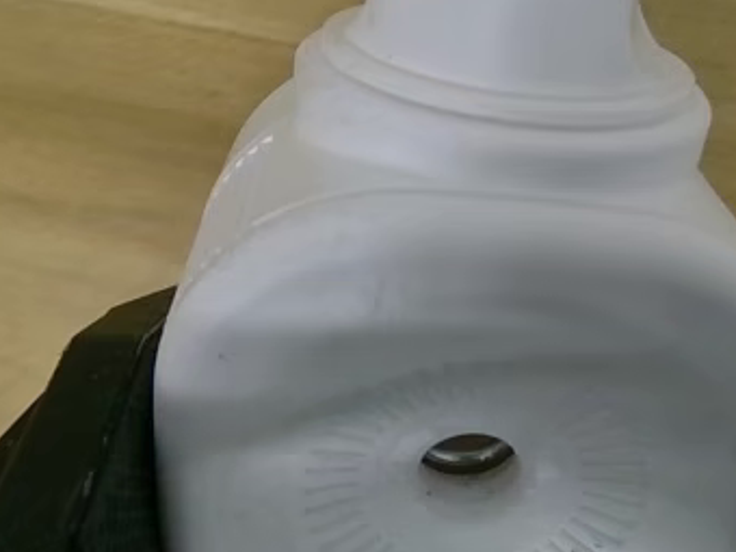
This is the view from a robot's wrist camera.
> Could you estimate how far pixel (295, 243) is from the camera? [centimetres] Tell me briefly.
Somewhere near 6.4 centimetres.
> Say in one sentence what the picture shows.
The picture shows a close-up of a white plastic object with a small opening in its face, next to a black part and above a wood-grain surface.
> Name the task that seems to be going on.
Handling a white plastic device
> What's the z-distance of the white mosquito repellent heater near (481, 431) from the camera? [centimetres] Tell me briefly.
Roughly 7.3 centimetres from the viewpoint.
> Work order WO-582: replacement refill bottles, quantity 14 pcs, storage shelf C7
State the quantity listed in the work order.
14 pcs
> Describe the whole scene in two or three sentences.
A glossy white plastic object with a stepped, narrower section at the top fills most of the view, seen up close. Its broad face has a small oval opening with something shiny inside, surrounded by a ring of fine radiating ridges. A black angular part sits at the lower left, and a light wood-grain surface lies behind.
